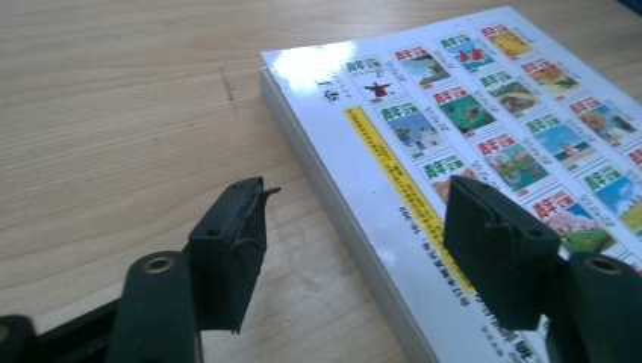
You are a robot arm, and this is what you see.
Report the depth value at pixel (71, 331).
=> about 0.060 meters
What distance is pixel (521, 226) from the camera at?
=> about 0.070 meters
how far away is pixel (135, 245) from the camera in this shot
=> about 0.139 meters
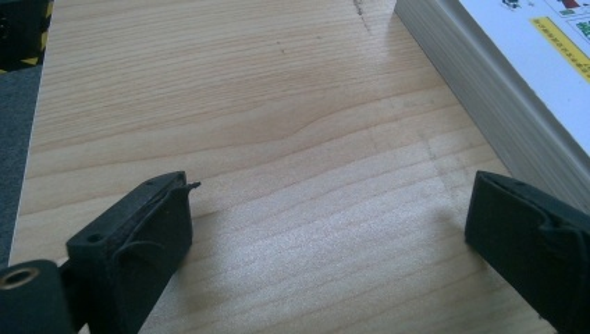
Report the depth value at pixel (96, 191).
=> about 0.109 meters
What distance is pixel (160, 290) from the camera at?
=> about 0.075 meters
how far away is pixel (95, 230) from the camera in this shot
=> about 0.060 meters
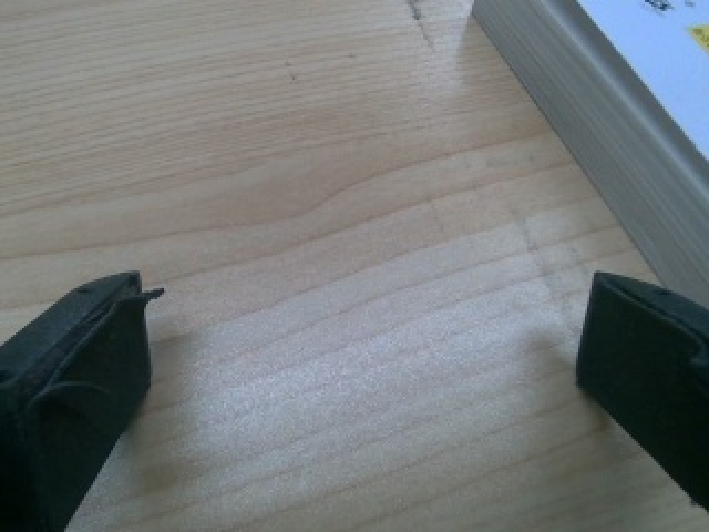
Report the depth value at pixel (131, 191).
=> about 0.117 meters
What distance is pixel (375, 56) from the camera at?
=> about 0.142 meters
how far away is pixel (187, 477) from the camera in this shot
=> about 0.090 meters
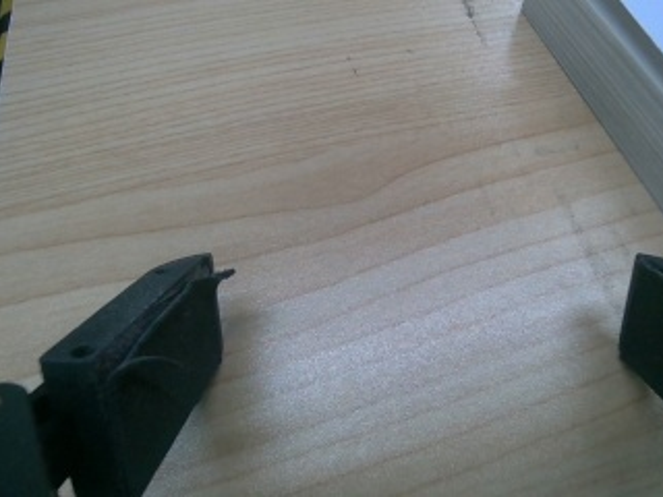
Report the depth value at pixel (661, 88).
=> about 0.099 meters
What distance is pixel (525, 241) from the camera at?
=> about 0.108 meters
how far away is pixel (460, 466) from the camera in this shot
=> about 0.089 meters
